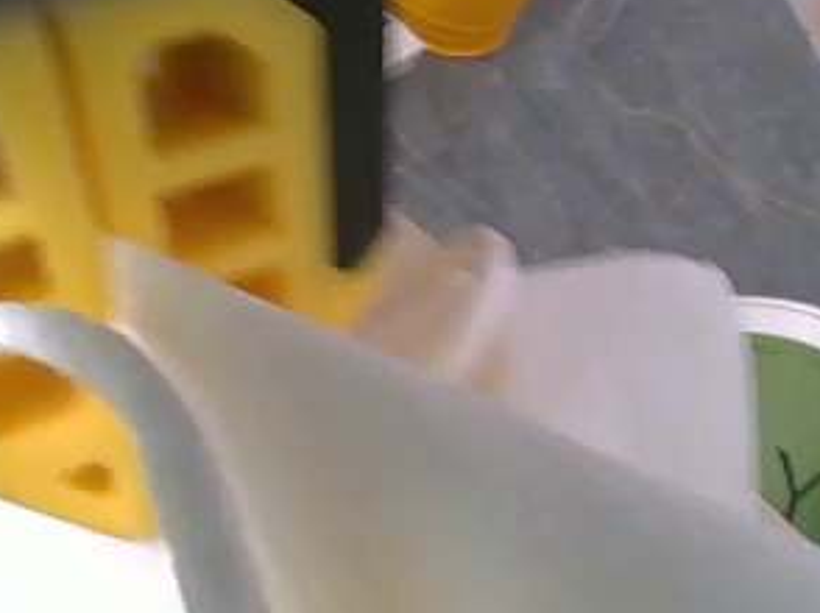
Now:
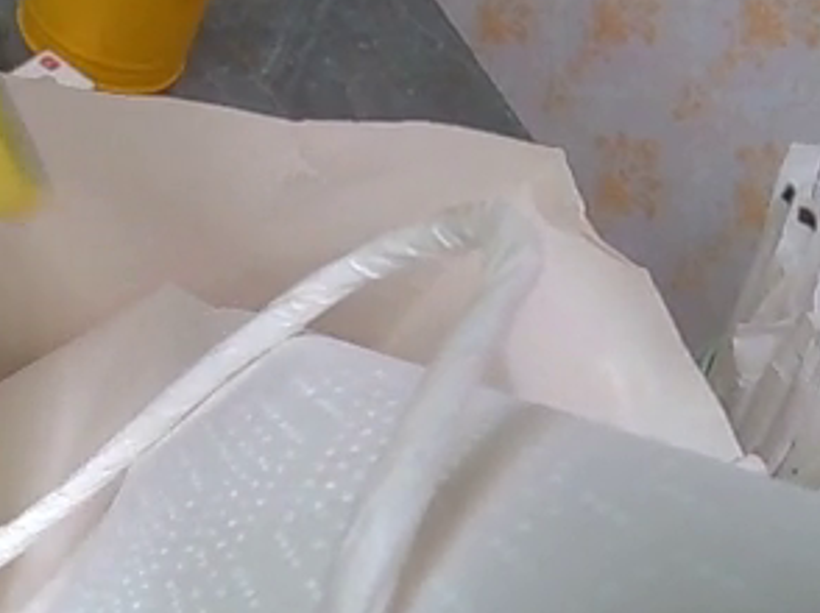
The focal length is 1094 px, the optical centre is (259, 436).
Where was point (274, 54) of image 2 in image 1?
[601, 23]
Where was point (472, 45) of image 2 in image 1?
[809, 27]
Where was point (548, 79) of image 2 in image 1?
out of view
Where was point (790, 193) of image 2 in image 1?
out of view
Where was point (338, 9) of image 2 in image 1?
out of view
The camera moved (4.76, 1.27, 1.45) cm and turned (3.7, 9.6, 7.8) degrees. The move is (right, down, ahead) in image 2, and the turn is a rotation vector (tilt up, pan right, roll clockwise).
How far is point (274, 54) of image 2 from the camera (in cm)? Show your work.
Match in image 1: (601, 23)
Lens distortion: small
With the camera's turn undone = (601, 23) rotated by (-3.7, -9.6, -7.8) degrees = (353, 86)
Disparity in x = 353 - 274 = 79 px
Pixels from centre = 353 - 259 = 94 px
Depth = (focal length * move right - pixels from centre * move ahead) / disparity = (1094 * 4.76 - 94 * 1.45) / 79 = (5207.44 - 136.3) / 79 = 5071.14 / 79 = 64.2 cm
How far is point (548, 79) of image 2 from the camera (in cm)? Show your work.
Match in image 1: out of view, so can't triangulate
Estimated depth ≈ 66.7 cm
